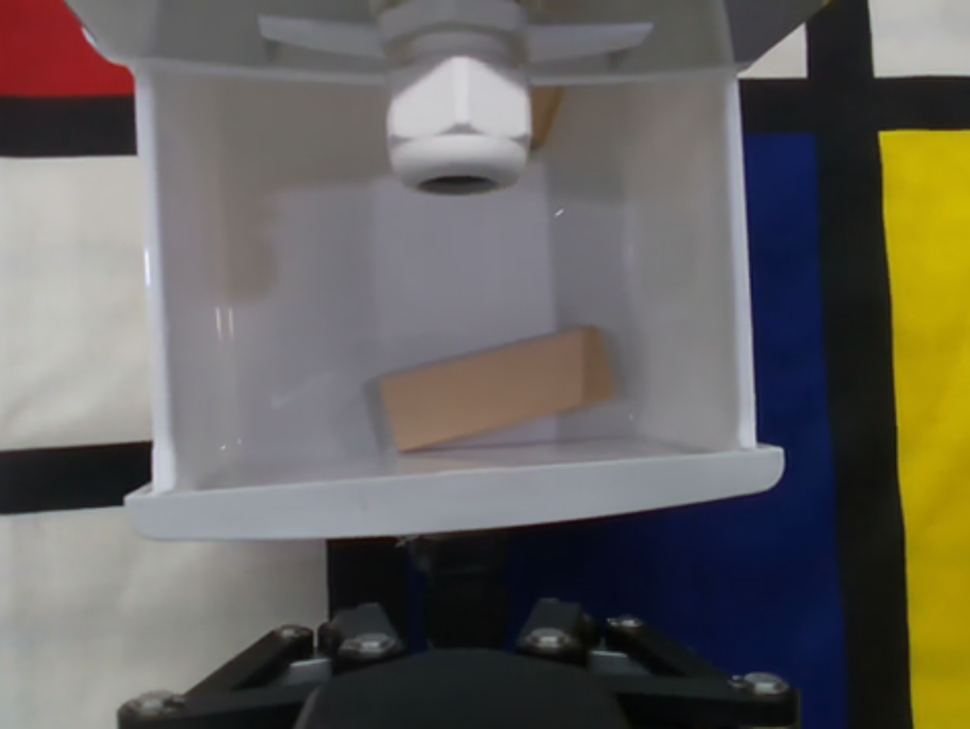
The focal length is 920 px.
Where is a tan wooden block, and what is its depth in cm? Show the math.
Pixel: (498, 390)
Opposite edges: (384, 417), (608, 360)
Size in the image = √((608 - 384)² + (417 - 360)²) = 231 px
True size ≈ 8.1 cm
Depth = focal length · true size / size in the image = 920 · 8.1 / 231 = 32.3 cm
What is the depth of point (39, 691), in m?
0.308
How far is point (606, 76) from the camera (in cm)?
24.1
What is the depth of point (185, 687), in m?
0.313
